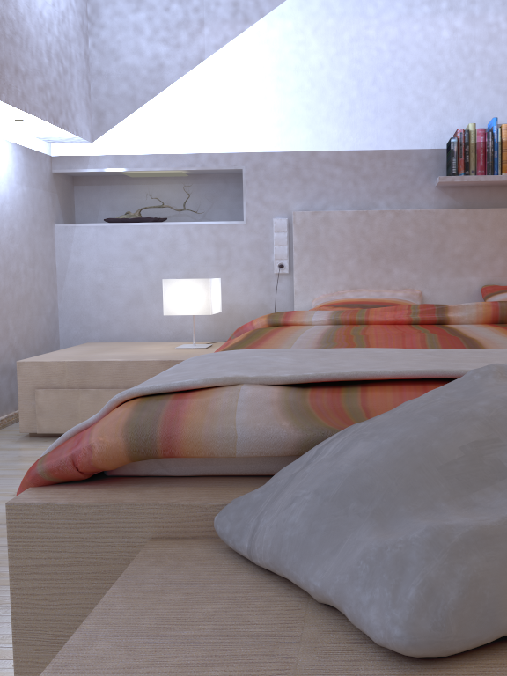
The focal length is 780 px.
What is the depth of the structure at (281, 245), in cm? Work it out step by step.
Opposite edges: (280, 217), (282, 273)
True size ≈ 29.2 cm
Size in pixels = √((282 - 280)² + (273 - 217)²) = 56 px
Depth = focal length · true size / size in pixels = 780 · 29.2 / 56 = 406.7 cm
